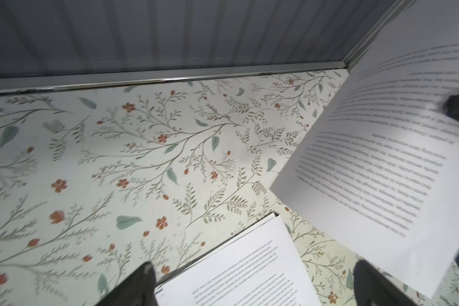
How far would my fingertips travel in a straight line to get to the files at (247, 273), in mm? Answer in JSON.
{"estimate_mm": 256}

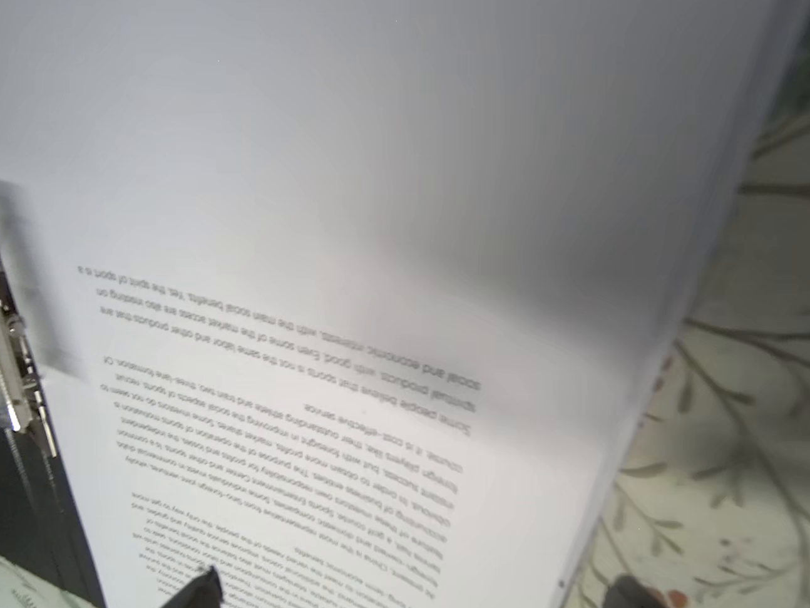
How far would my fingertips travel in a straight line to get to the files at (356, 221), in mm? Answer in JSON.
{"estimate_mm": 87}

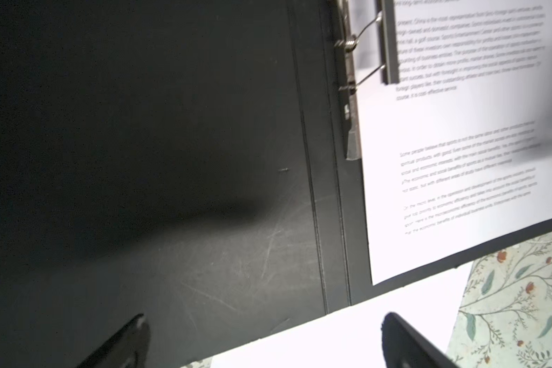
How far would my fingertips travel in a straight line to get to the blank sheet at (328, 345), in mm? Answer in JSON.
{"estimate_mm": 119}

